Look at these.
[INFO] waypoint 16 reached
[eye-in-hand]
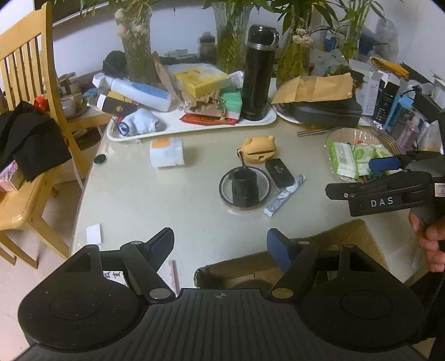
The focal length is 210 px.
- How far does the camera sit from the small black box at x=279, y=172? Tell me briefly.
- Estimated at 36.5 cm.
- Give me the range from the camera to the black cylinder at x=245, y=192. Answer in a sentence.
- The camera is 30.7 cm from the black cylinder at x=245, y=192.
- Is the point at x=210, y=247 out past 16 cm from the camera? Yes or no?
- Yes.
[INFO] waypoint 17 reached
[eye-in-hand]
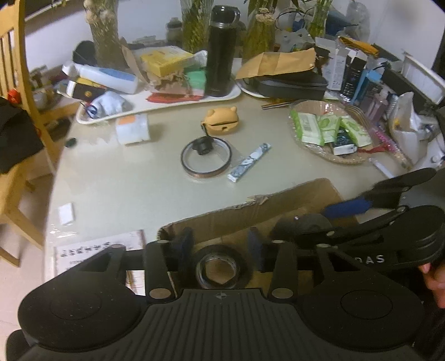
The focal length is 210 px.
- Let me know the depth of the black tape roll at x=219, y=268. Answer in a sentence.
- It's about 25.1 cm away.
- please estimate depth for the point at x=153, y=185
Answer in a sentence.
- The point at x=153, y=185 sits about 32.9 cm away.
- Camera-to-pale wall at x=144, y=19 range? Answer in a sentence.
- I'd say 71.7 cm.
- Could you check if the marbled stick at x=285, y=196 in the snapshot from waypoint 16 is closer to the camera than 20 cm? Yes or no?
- No.
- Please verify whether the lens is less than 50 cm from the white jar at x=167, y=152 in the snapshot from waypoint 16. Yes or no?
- Yes.
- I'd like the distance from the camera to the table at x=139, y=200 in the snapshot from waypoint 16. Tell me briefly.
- Maybe 34.4 cm.
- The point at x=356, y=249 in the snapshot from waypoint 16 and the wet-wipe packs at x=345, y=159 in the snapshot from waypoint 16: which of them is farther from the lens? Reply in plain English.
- Farther: the wet-wipe packs at x=345, y=159 in the snapshot from waypoint 16
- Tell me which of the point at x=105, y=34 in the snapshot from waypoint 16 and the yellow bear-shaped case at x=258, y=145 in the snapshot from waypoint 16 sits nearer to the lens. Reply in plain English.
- The yellow bear-shaped case at x=258, y=145 in the snapshot from waypoint 16, by the look of it.
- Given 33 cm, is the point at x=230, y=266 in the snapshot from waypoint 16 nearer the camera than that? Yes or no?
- Yes.
